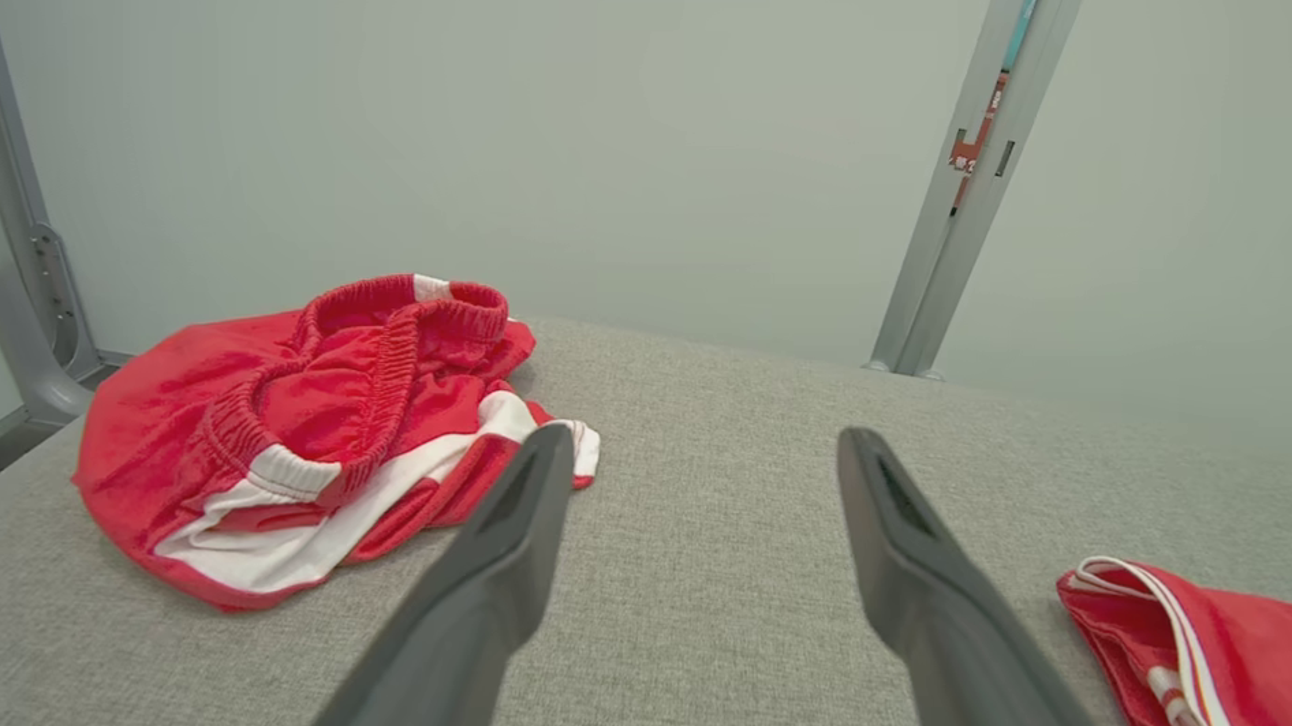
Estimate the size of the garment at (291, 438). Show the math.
Actual size: about 19.6 cm
Edges: (99, 524), (530, 332)
Size in the image = sqrt((530 - 99)^2 + (524 - 332)^2) = 472 px
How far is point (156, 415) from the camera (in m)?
0.243
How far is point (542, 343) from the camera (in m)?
0.417
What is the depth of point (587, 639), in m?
0.231
